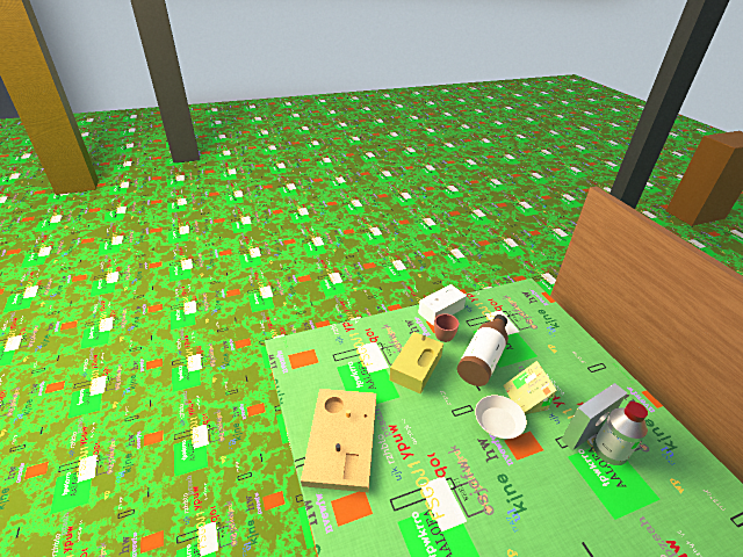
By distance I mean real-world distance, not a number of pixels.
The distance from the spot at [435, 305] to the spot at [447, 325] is 5 cm.
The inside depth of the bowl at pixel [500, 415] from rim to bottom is 2 cm.
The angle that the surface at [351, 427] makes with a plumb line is 90°.
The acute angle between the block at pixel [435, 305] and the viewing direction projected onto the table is 51°.
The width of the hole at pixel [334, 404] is 4 cm.
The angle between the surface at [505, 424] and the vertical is 90°.
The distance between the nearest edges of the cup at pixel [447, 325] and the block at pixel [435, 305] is 1 cm.
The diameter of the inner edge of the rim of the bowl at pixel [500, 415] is 9 cm.
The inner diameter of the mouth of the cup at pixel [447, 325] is 5 cm.
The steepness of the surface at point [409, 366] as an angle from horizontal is 0°.
